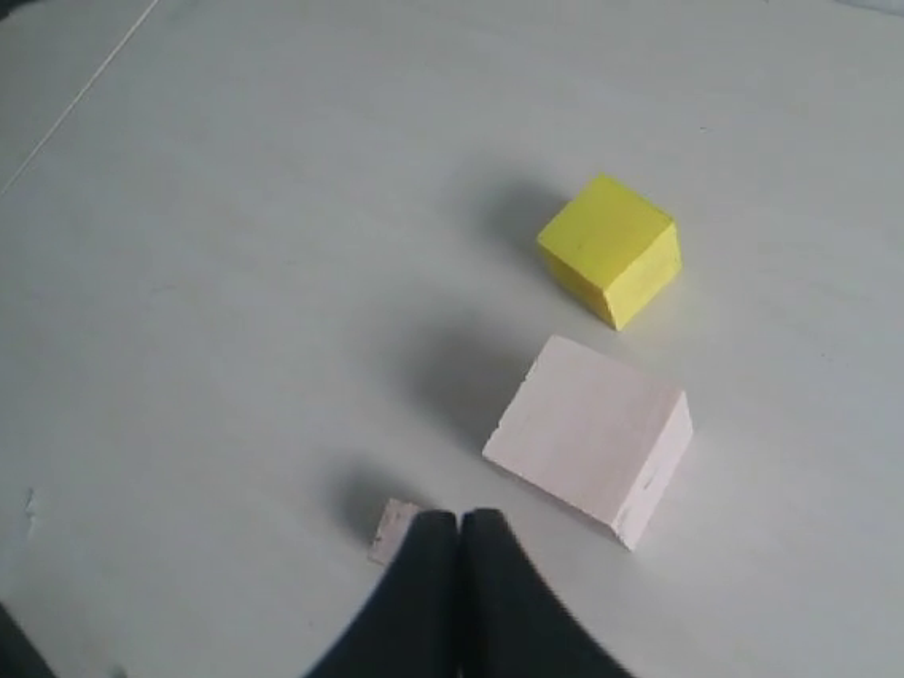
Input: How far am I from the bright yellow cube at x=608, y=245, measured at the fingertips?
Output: 38.1cm.
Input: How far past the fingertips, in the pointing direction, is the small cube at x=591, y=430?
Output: 27.0cm.
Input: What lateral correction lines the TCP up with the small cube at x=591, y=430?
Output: 7.6cm to the right.
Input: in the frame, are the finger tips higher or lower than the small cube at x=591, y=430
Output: Lower.
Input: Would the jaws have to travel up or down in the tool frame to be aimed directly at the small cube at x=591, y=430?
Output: Down.
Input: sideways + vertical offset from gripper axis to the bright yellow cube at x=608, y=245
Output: 9.9cm to the right; 3.2cm down.
